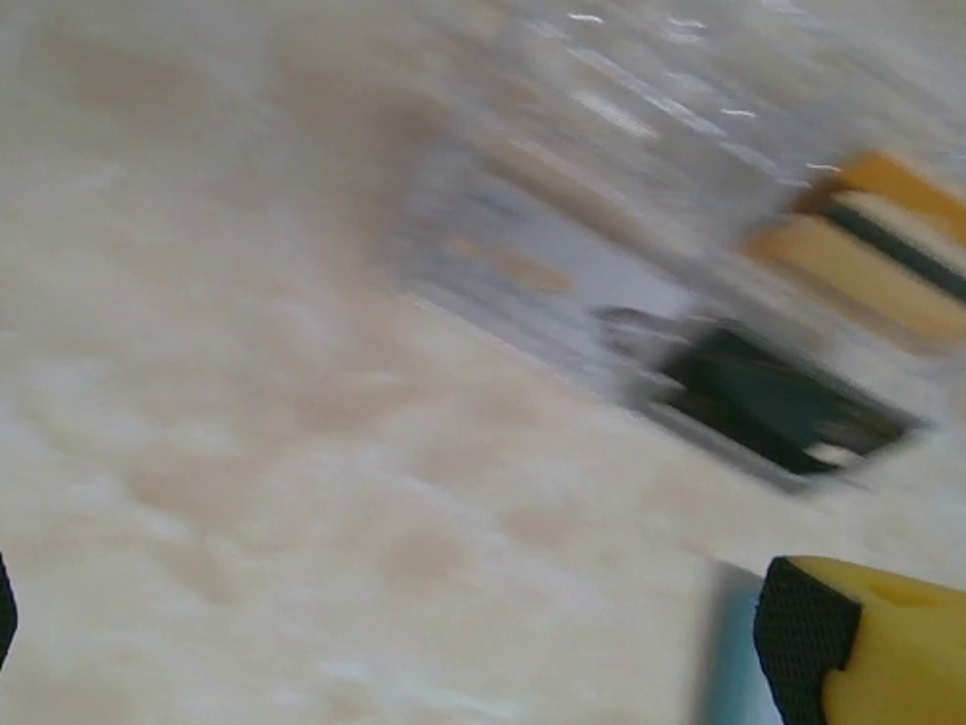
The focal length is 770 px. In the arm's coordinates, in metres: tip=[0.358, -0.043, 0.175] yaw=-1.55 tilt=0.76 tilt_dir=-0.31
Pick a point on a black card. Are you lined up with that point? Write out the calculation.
Black card: at (772, 402)
Going straight down, the gripper lands at: (232, 541)
Gap right in the image ≈ 0.178 m
Gap up in the image ≈ 0.047 m
Image right, in the arm's axes = (cos(yaw), sin(yaw)) = (cos(-1.55), sin(-1.55)) = (0.021, -1.000)
Image up, in the arm's axes = (-sin(yaw), cos(yaw)) = (1.000, 0.021)
Move = gap right × image right + gap up × image up = 0.178 × (0.021, -1.000) + 0.047 × (1.000, 0.021) = (0.051, -0.177) m
New position = tip + move = (0.358, -0.043) + (0.051, -0.177) = (0.409, -0.220) m
Distance to move = √(0.051² + (-0.177)²) = 0.184 m
Lined up (within 0.02 m)? 0.184 ≥ 0.02, so no
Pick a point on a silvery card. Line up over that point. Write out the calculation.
Silvery card: at (546, 256)
Going straight down, the gripper lands at: (232, 541)
Gap right in the image ≈ 0.092 m
Gap up in the image ≈ 0.092 m
Image right, in the arm's axes = (cos(yaw), sin(yaw)) = (cos(-1.55), sin(-1.55)) = (0.021, -1.000)
Image up, in the arm's axes = (-sin(yaw), cos(yaw)) = (1.000, 0.021)
Move = gap right × image right + gap up × image up = 0.092 × (0.021, -1.000) + 0.092 × (1.000, 0.021) = (0.094, -0.090) m
New position = tip + move = (0.358, -0.043) + (0.094, -0.090) = (0.452, -0.133) m
Distance to move = √(0.094² + (-0.090)²) = 0.130 m
Lined up before moving (within 0.02 m)? 0.130 ≥ 0.02, so no
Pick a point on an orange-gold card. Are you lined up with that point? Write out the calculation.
Orange-gold card: at (898, 248)
Going straight down, the gripper lands at: (232, 541)
Gap right in the image ≈ 0.181 m
Gap up in the image ≈ 0.086 m
Image right, in the arm's axes = (cos(yaw), sin(yaw)) = (cos(-1.55), sin(-1.55)) = (0.021, -1.000)
Image up, in the arm's axes = (-sin(yaw), cos(yaw)) = (1.000, 0.021)
Move = gap right × image right + gap up × image up = 0.181 × (0.021, -1.000) + 0.086 × (1.000, 0.021) = (0.090, -0.179) m
New position = tip + move = (0.358, -0.043) + (0.090, -0.179) = (0.448, -0.222) m
Distance to move = √(0.090² + (-0.179)²) = 0.200 m
Lined up (within 0.02 m)? 0.200 ≥ 0.02, so no
